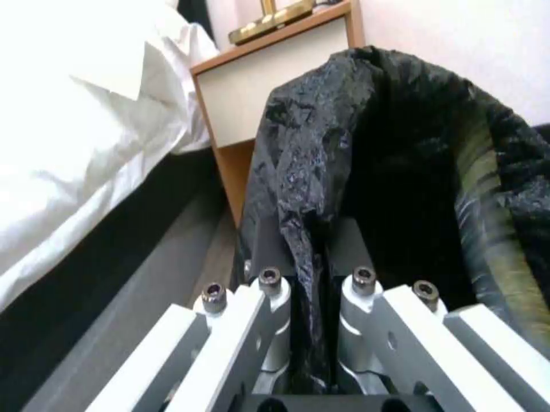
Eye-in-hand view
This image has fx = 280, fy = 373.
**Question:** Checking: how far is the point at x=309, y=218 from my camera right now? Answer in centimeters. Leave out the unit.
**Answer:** 10.3

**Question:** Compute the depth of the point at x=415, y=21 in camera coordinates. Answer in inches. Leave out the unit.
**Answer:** 30.8

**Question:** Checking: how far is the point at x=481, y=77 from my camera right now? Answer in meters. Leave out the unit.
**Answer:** 0.786

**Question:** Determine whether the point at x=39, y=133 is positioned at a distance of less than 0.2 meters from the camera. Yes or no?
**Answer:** No

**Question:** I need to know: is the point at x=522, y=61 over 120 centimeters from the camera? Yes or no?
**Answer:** No

